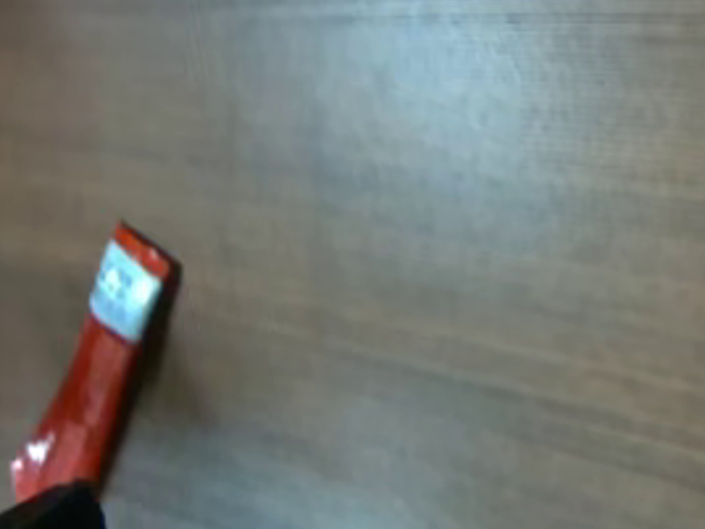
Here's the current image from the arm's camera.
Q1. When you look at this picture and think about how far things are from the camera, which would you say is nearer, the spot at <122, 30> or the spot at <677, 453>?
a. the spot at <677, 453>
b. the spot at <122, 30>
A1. a. the spot at <677, 453>

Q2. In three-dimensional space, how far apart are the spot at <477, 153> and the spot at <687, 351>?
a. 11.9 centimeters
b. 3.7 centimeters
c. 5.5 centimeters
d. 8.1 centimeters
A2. d. 8.1 centimeters

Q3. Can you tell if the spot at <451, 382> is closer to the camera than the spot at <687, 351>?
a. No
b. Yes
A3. a. No

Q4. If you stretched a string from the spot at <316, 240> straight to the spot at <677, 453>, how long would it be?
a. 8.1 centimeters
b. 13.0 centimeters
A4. b. 13.0 centimeters

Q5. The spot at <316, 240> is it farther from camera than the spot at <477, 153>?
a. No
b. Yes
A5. b. Yes

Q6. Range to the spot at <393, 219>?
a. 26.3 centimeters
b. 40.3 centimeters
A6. a. 26.3 centimeters

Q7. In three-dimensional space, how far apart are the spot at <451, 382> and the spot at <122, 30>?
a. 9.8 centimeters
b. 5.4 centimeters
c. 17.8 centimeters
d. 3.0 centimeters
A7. c. 17.8 centimeters

